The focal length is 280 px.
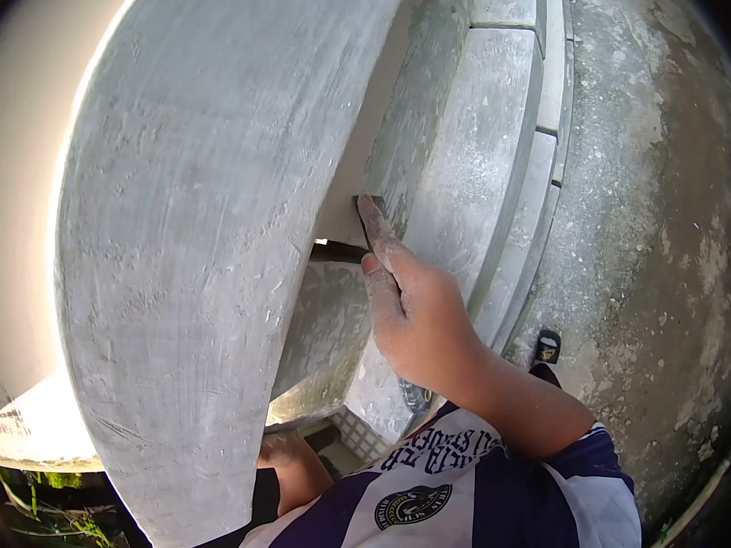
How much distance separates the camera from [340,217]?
0.22 m

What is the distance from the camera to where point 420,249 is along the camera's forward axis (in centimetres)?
28.6

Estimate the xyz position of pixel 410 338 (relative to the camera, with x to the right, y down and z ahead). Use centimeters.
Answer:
(3.0, 4.2, 17.9)

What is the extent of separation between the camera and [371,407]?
31.0 centimetres

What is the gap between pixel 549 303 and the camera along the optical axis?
1.03 metres

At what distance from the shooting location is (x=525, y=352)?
3.613ft

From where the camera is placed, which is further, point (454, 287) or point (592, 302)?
point (592, 302)

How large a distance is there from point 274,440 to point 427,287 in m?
0.22

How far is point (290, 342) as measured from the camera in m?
0.22

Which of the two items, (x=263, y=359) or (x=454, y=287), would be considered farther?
(x=454, y=287)

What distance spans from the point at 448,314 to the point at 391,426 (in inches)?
7.32

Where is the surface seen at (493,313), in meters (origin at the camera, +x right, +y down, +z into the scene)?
(0.241, 0.074, 0.486)

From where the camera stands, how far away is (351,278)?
251 millimetres

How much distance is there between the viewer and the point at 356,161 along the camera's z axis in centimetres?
21.2

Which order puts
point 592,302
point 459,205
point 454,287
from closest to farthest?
point 454,287
point 459,205
point 592,302

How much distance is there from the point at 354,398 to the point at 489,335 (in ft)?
0.98

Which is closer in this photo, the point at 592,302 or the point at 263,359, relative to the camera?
the point at 263,359

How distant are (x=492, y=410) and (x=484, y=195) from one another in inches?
7.65

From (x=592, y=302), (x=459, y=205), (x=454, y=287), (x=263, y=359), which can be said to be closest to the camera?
(x=263, y=359)

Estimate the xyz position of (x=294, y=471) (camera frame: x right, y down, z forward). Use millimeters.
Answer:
(-81, 229, 259)

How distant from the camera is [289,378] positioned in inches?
9.39

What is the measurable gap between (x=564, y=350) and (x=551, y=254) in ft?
1.40

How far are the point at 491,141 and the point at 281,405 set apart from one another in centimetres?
33.3
